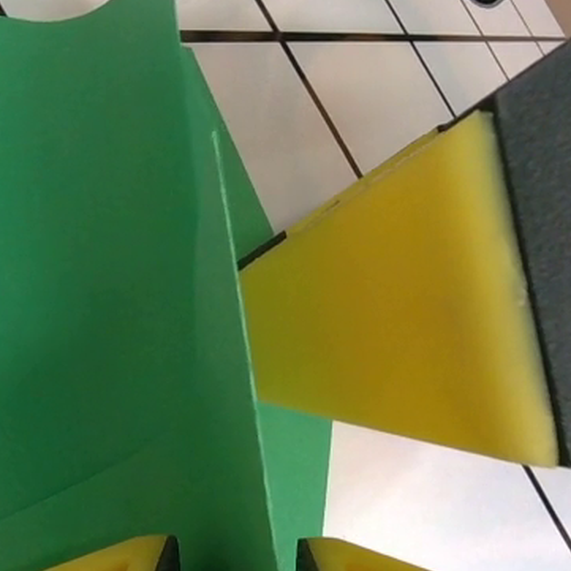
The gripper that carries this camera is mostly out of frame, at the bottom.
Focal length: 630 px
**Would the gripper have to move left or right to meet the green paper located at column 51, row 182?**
For the green paper located at column 51, row 182, it's left.

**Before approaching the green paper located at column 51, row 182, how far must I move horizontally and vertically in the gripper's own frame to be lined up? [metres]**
Shift 0.037 metres left and 0.045 metres up.

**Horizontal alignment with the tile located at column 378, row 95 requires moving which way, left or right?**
The answer is right.

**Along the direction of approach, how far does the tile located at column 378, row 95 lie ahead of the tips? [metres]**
About 0.178 metres.

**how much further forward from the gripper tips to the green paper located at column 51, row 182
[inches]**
The green paper located at column 51, row 182 is 2.1 inches ahead.

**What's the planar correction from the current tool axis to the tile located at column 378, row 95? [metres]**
Move 0.053 metres right and 0.050 metres up.

